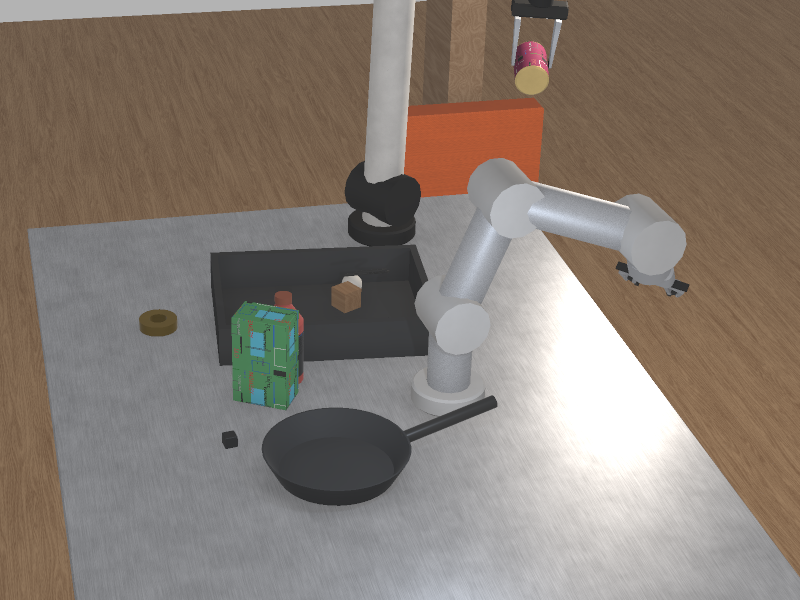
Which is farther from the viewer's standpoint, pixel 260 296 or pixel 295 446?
pixel 260 296

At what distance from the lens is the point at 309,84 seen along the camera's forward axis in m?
6.529

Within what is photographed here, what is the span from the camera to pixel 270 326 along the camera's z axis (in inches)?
107.12

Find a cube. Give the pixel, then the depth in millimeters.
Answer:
[346, 297], 3079 millimeters

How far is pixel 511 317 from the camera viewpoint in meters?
3.106

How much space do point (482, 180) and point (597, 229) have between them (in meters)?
0.204

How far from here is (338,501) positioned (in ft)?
8.336

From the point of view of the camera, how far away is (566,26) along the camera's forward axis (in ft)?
23.801

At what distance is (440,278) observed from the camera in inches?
109.08

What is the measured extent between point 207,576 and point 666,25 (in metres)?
5.392

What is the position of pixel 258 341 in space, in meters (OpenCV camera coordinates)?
(-0.237, 0.070, 2.742)

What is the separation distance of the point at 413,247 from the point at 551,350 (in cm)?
36.9

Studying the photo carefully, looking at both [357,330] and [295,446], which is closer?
[295,446]

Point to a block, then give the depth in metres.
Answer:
(229, 439), 2.675 metres

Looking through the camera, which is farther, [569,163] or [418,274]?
[569,163]

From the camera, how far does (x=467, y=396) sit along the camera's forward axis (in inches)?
109.61

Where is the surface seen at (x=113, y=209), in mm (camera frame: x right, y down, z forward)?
(-957, -302, 5458)

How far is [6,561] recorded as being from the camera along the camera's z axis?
3787 millimetres

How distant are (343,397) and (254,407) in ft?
0.513
